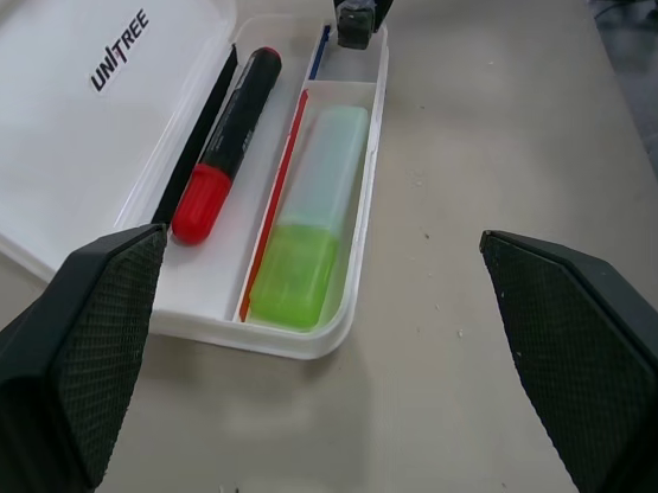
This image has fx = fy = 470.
Please tell me the depth of the white case at pixel (48, 161) as seen from the camera. (Unit: cm)
About 16.5 cm.
I need the width of the red marker at pixel (216, 170). (Unit: cm)
About 1.7 cm.
